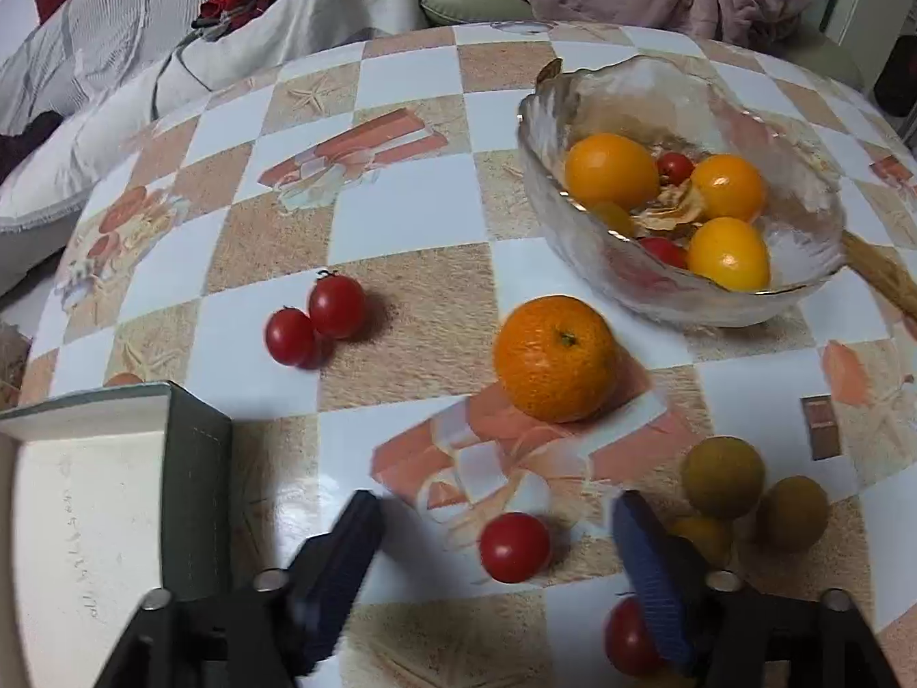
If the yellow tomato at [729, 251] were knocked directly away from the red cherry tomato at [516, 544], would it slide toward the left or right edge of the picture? right
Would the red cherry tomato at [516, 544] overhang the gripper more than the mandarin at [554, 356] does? no
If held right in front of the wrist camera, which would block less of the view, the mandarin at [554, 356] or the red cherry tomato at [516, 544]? the red cherry tomato
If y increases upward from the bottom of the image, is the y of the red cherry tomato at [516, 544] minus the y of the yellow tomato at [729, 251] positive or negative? negative
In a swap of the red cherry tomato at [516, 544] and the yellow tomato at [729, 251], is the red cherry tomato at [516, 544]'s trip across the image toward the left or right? right
